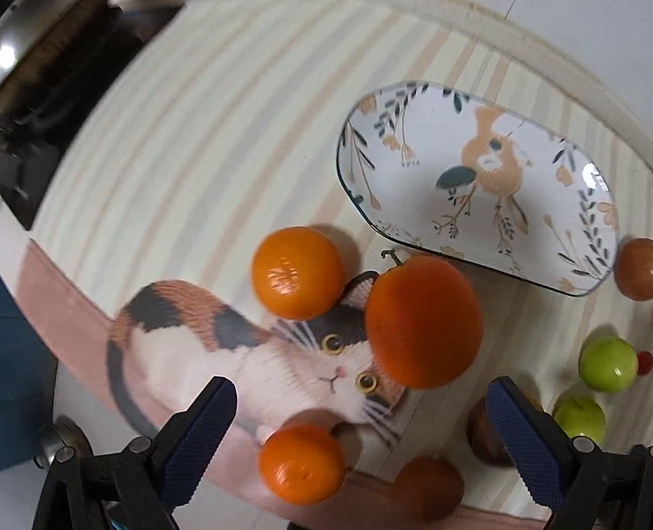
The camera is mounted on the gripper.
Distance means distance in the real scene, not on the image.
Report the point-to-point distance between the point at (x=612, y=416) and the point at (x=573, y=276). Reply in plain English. The point at (x=612, y=416) and the point at (x=573, y=276) are 178 mm apart.
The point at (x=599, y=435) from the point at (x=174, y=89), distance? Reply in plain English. Measured point to point, the point at (x=599, y=435) and the point at (x=174, y=89) are 554 mm apart.
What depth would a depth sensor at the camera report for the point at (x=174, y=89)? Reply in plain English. The range from the camera to the point at (x=174, y=89) is 288 mm.
